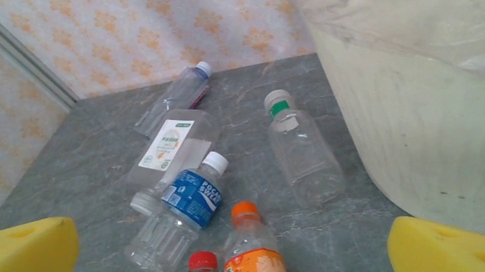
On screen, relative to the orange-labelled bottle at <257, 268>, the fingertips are higher.
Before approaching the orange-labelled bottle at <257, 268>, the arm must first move 23 mm right and 176 mm down.
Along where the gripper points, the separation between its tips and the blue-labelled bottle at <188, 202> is 211 mm.
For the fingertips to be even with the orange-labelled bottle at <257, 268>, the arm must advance 123 mm.
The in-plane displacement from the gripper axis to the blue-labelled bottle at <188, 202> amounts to 50 mm left and 176 mm down.
